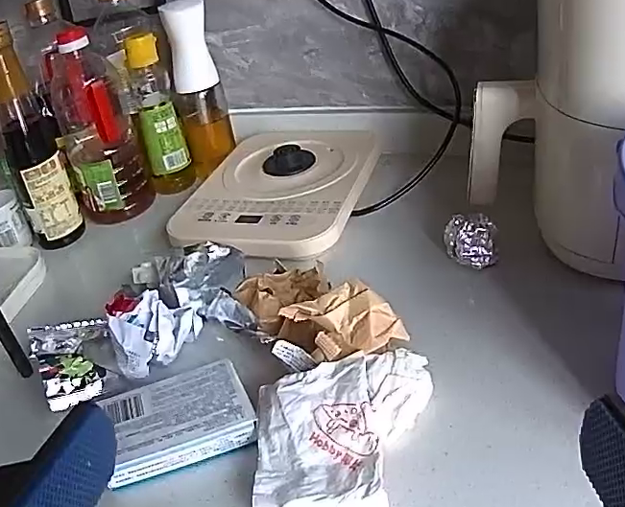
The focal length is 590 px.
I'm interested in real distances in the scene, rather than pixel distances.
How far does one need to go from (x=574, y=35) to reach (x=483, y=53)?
0.246 metres

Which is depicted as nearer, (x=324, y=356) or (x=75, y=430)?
(x=75, y=430)

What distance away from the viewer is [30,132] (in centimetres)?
54.6

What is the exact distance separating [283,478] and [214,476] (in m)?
0.053

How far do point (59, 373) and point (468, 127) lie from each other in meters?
0.471

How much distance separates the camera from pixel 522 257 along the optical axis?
469 mm

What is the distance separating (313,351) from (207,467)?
0.100 meters

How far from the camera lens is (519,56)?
56.3 cm

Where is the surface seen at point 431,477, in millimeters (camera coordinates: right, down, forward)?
(67, 130, 319)

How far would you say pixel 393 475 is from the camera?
0.325 m

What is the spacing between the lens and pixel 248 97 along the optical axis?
69.9 cm

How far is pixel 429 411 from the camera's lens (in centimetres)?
35.8

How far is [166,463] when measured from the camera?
34.1 centimetres

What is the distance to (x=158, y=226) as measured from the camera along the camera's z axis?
61.2cm

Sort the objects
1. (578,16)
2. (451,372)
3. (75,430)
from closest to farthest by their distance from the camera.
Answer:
(75,430)
(578,16)
(451,372)

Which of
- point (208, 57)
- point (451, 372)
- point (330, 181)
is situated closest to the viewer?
point (451, 372)

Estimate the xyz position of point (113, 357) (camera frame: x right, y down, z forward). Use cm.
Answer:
(-14.7, 7.8, 41.5)

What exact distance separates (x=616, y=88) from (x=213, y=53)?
0.488 metres

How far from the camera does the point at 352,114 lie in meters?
0.659

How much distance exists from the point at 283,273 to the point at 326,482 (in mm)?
193

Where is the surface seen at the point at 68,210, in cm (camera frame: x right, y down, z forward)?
(-26.3, -4.5, 59.7)

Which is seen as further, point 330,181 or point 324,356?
point 330,181

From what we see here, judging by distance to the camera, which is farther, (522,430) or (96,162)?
(96,162)
